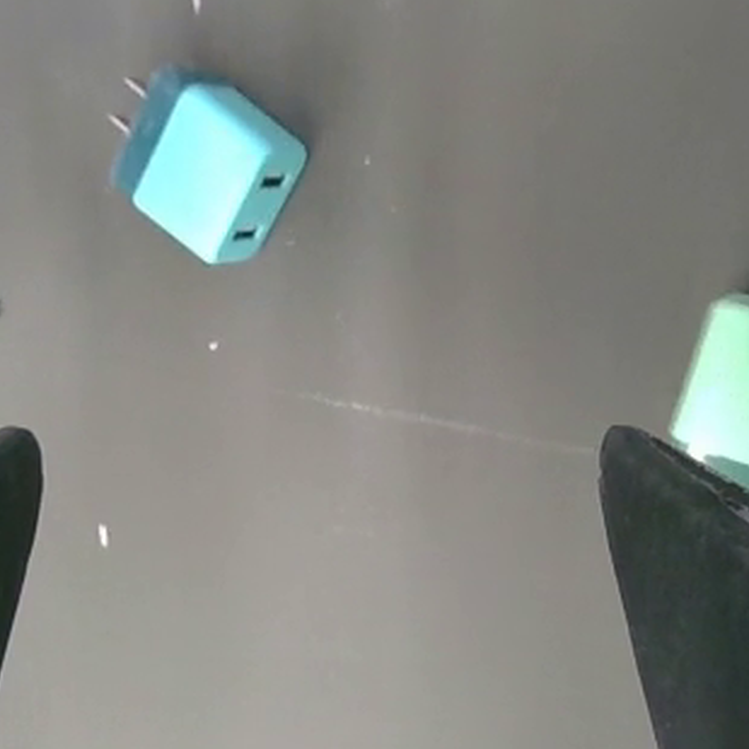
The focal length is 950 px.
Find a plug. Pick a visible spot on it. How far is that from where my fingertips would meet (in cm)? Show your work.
Where the fingertips would meet: at (319, 446), depth ≈ 14.9 cm
Plug: at (206, 163), depth ≈ 26.7 cm
Ahead = object depth − fingertip depth = 26.7 − 14.9 = 11.8 cm
Right of the fingertips ≈ -3.5 cm
Down from the fingertips ≈ -6.3 cm
Distance = √(ahead² + right² + down²) = √(11.8² + (-3.5)² + (-6.3)²) = 13.8 cm
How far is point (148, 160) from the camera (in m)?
0.281
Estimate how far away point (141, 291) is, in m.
0.319
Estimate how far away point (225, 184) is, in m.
0.265
